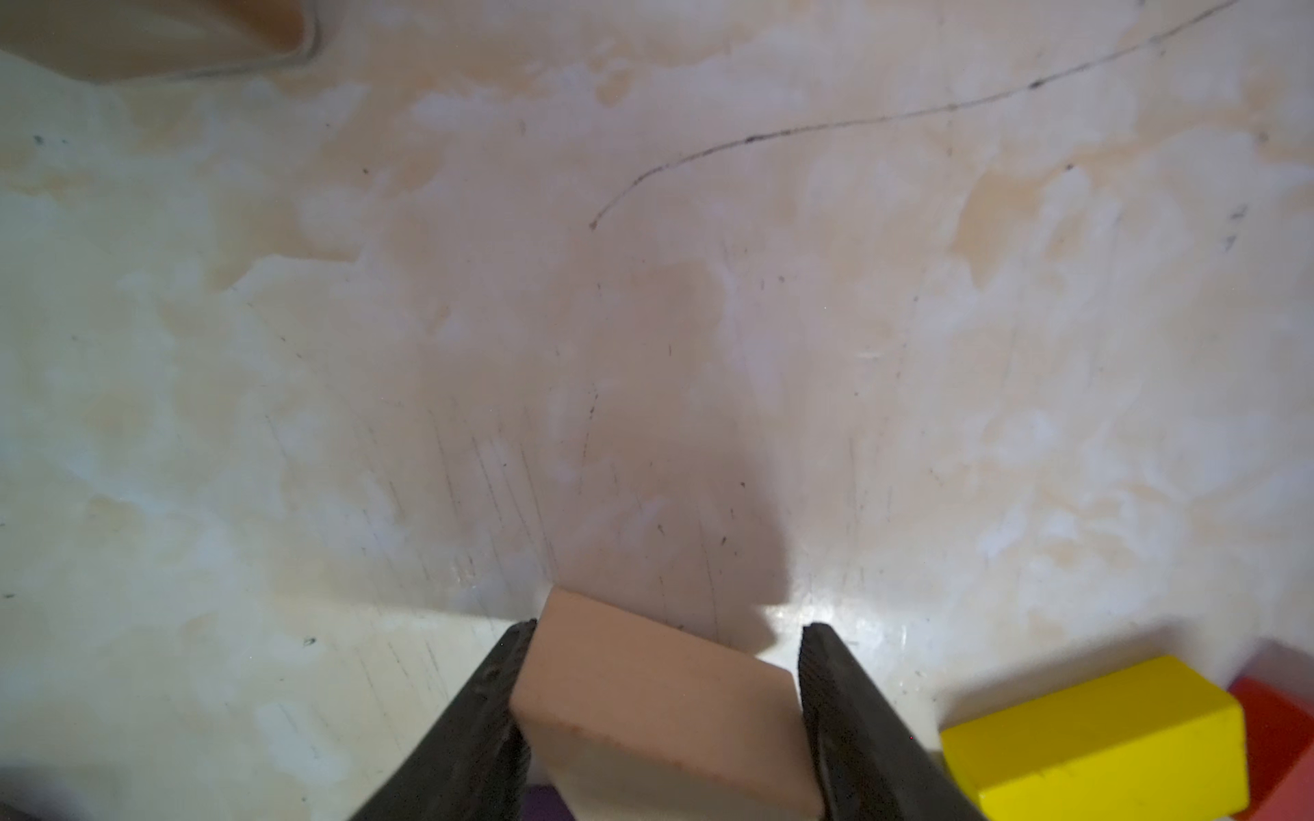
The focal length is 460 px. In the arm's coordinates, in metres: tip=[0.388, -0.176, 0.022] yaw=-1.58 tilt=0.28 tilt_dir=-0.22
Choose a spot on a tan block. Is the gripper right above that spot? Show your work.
Tan block: at (661, 710)
Going straight down, the gripper lands at: (660, 653)
Offset right in the picture ≈ -0.001 m
Offset up in the picture ≈ 0.005 m (as if seen from straight overhead; perspective puts the point's pixel below the landing spot)
Picture right, in the arm's axes = (cos(yaw), sin(yaw)) = (cos(-1.58), sin(-1.58)) = (-0.009, -1.000)
Picture up, in the arm's axes = (-sin(yaw), cos(yaw)) = (1.000, -0.009)
Move = offset right × picture right + offset up × picture up = -0.001 × (-0.009, -1.000) + 0.005 × (1.000, -0.009) = (0.005, 0.001) m
Goal = tip + move = (0.388, -0.176) + (0.005, 0.001) = (0.393, -0.175) m
Length of the move = √(0.005² + 0.001²) = 0.005 m
Lined up (within 0.02 m)? 0.005 < 0.02, so yes
